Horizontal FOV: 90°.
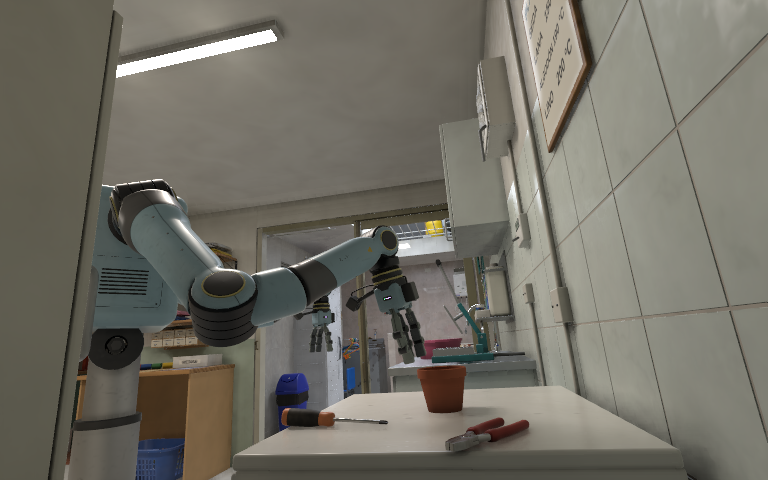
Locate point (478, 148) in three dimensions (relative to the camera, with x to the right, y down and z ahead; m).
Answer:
(0.472, -0.457, 1.923)

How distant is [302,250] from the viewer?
5942 millimetres

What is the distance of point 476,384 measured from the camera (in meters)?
1.577

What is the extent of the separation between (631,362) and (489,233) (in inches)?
55.73

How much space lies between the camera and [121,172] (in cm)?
309.2

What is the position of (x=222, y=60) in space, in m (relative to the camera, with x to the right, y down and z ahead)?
(-0.830, -0.923, 1.979)

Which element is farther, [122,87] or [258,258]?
[258,258]

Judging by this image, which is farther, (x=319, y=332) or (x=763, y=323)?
(x=319, y=332)

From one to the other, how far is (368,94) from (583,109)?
180.6 cm

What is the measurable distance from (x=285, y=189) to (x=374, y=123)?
4.463 ft

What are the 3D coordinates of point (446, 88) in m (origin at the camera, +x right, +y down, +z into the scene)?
(0.377, -0.915, 2.324)

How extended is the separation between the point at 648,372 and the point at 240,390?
366.6cm

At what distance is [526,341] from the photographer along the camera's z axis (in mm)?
1749

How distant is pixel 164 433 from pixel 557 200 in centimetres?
411.8

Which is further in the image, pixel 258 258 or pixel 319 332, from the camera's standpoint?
pixel 258 258

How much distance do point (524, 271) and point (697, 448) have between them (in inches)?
44.78

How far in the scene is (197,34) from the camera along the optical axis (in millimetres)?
1808

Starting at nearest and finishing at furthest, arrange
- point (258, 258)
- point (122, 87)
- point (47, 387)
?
point (47, 387) < point (122, 87) < point (258, 258)

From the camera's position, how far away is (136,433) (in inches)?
33.08

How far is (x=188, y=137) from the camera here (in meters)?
2.659

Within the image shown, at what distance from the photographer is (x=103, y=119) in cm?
48.9

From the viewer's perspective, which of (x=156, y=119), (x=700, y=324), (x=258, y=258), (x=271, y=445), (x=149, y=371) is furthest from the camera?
(x=258, y=258)

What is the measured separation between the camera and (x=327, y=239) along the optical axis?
5.460 m
